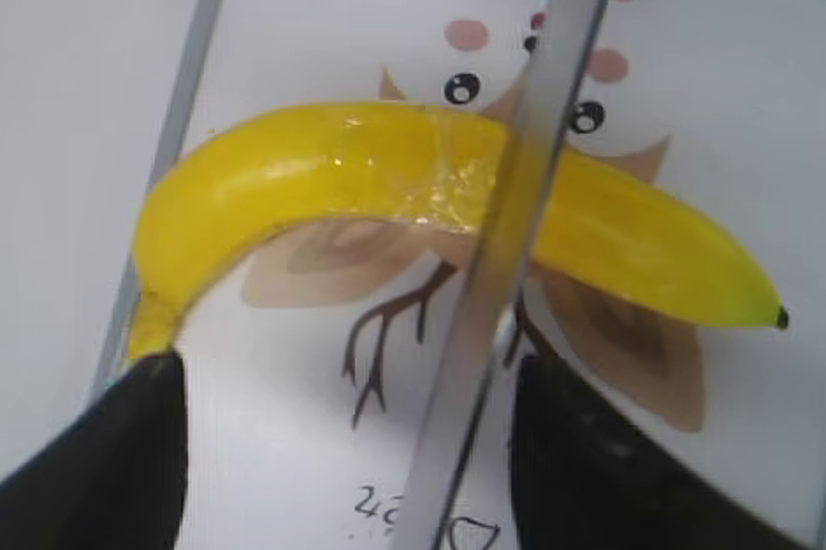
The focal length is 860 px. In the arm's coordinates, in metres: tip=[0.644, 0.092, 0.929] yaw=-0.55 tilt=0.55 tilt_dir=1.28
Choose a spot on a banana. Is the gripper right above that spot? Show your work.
Banana: at (345, 166)
Going straight down, the gripper lands at: (411, 380)
Offset right in the picture ≈ -0.016 m
Offset up in the picture ≈ 0.058 m
Picture right, in the arm's axes = (cos(yaw), sin(yaw)) = (cos(-0.55), sin(-0.55)) = (0.853, -0.523)
Picture up, in the arm's axes = (-sin(yaw), cos(yaw)) = (0.523, 0.853)
Move = offset right × picture right + offset up × picture up = -0.016 × (0.853, -0.523) + 0.058 × (0.523, 0.853) = (0.017, 0.058) m
Target = tip + move = (0.644, 0.092) + (0.017, 0.058) = (0.661, 0.150) m
Distance to move = √(0.017² + 0.058²) = 0.060 m
Lined up (within 0.02 m)? 0.060 ≥ 0.02, so no
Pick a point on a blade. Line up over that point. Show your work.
Blade: at (538, 95)
Going straight down, the gripper lands at: (411, 380)
Offset right in the picture ≈ 0.038 m
Offset up in the picture ≈ 0.085 m
Picture right, in the arm's axes = (cos(yaw), sin(yaw)) = (cos(-0.55), sin(-0.55)) = (0.853, -0.523)
Picture up, in the arm's axes = (-sin(yaw), cos(yaw)) = (0.523, 0.853)
Move = offset right × picture right + offset up × picture up = 0.038 × (0.853, -0.523) + 0.085 × (0.523, 0.853) = (0.077, 0.053) m
Target = tip + move = (0.644, 0.092) + (0.077, 0.053) = (0.721, 0.145) m
Distance to move = √(0.077² + 0.053²) = 0.093 m
Lined up before the move (within 0.02 m)? 0.093 ≥ 0.02, so no
